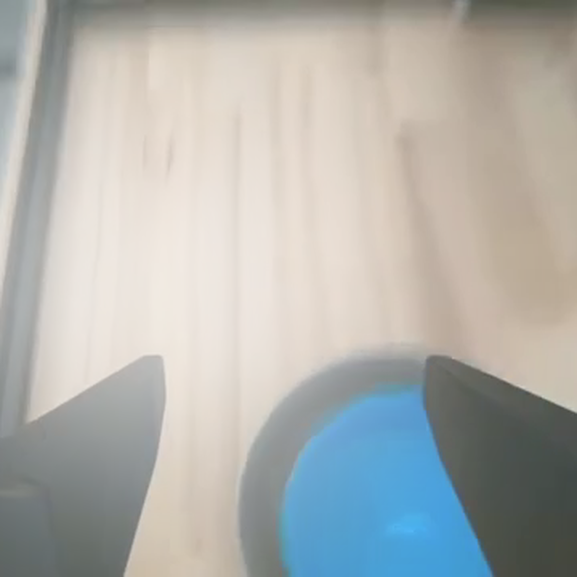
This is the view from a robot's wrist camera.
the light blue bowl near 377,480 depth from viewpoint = 26 centimeters
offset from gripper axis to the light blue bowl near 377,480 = right: 5 centimeters, down: 12 centimeters
